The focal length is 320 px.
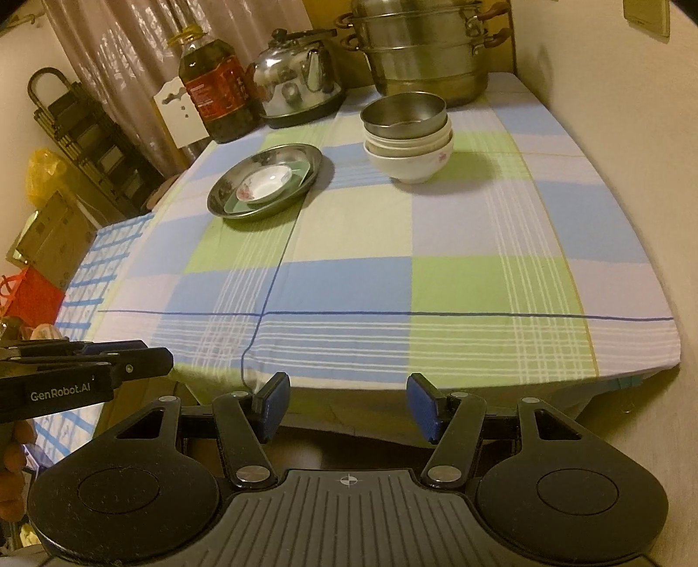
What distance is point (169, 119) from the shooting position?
1.422m

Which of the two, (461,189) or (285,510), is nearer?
(285,510)

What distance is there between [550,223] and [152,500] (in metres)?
0.421

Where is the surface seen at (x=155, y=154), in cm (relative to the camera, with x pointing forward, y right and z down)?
(197.5, -146.0, -111.9)

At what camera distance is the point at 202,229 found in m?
0.533

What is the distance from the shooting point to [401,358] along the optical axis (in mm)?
293

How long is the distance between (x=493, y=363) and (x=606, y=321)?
0.131 meters

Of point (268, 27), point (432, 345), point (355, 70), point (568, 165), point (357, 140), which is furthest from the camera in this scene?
point (268, 27)

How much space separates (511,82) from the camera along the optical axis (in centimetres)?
59.0

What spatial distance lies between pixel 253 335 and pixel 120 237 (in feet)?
4.670

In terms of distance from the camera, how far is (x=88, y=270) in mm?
1244

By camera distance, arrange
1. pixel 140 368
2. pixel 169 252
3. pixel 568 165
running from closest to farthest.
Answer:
1. pixel 140 368
2. pixel 568 165
3. pixel 169 252

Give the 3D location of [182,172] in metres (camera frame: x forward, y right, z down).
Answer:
(2.056, -1.220, -0.956)

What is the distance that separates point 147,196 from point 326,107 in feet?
6.970

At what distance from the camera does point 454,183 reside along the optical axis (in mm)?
417

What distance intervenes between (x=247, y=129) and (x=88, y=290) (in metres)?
1.060

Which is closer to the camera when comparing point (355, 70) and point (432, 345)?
point (432, 345)

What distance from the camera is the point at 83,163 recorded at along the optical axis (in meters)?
1.536

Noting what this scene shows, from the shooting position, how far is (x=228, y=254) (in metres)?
0.464

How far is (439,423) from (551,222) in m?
0.349

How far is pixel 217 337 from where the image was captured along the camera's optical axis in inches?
14.73

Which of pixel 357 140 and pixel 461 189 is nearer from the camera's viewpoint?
pixel 461 189

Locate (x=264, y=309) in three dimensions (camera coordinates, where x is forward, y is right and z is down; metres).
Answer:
(0.382, -0.099, 0.009)
